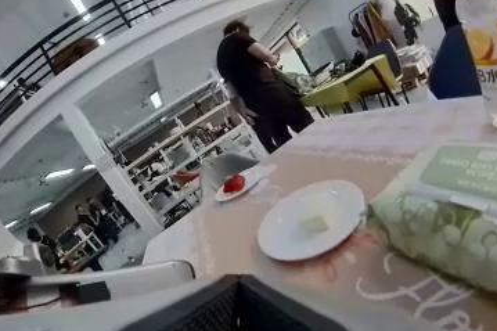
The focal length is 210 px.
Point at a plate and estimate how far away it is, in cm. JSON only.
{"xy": [283, 238], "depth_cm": 25.9}
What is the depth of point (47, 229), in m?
4.41
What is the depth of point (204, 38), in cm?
315.1
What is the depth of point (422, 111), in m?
0.31
